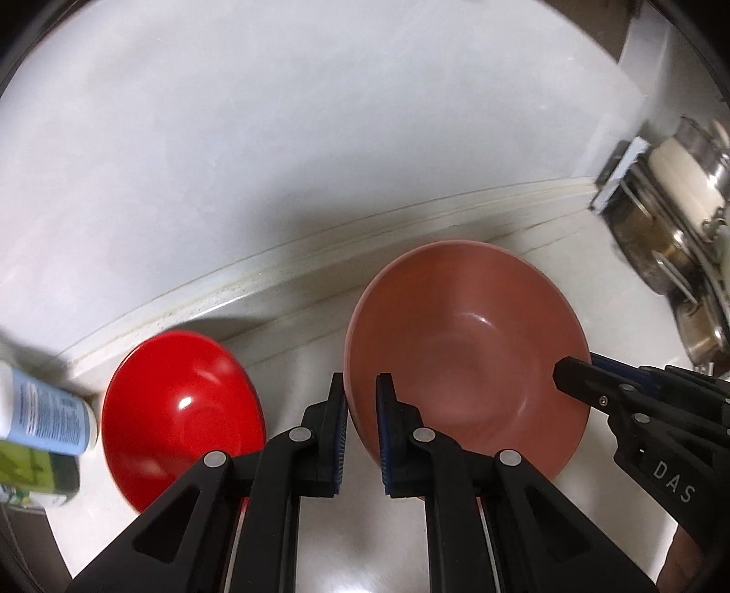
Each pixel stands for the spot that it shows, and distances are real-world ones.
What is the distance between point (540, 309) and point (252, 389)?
0.17m

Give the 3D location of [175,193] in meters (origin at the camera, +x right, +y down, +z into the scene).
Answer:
(-0.092, -0.058, 0.108)

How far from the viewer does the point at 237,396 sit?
0.508ft

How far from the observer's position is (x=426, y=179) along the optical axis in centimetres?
18.1

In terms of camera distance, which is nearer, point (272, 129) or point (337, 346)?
point (272, 129)

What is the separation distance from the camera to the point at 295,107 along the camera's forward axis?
4.01 inches

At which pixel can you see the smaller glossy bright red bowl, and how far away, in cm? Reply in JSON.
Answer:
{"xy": [182, 410], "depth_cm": 15.9}

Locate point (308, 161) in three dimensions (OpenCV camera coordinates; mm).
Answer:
(-28, -78, 132)

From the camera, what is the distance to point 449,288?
0.496 feet

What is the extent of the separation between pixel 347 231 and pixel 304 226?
33mm

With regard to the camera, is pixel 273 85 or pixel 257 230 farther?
pixel 257 230

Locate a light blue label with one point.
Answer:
[50,415]

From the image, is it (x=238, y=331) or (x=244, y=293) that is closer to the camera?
(x=244, y=293)

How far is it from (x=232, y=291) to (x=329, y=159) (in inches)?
4.25

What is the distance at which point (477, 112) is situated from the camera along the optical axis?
138mm

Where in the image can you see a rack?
[675, 228]

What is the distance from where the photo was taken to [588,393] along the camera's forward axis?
3.65 inches

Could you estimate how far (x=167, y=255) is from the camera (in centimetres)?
13.5

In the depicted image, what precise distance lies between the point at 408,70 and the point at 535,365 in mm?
176

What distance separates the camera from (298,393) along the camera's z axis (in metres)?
0.19
